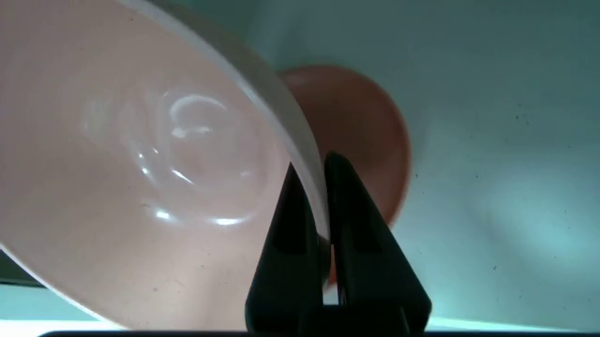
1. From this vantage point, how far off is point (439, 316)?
It's 136mm away.
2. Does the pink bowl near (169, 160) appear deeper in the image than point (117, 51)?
yep
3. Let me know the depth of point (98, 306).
146mm.
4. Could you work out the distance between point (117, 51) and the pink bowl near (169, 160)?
Estimated: 56mm.
